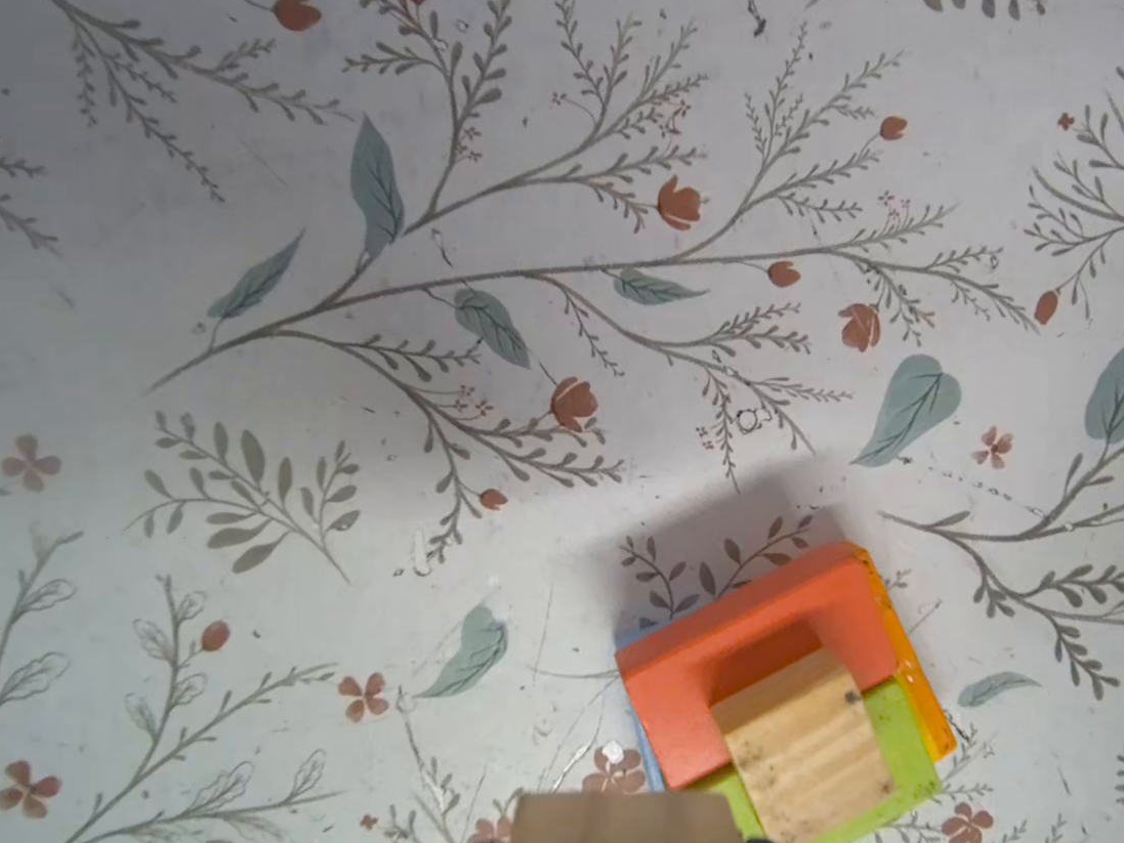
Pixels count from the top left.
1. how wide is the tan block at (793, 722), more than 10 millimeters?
yes
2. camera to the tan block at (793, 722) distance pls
144 millimeters
